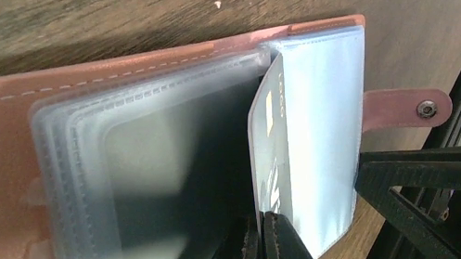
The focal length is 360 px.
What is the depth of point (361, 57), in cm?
16.3
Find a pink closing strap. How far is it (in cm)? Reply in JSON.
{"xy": [388, 109], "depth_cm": 17.1}
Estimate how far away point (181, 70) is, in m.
0.090
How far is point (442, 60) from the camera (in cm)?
32.9
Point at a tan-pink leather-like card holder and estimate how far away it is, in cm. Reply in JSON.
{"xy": [0, 225], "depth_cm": 6.4}
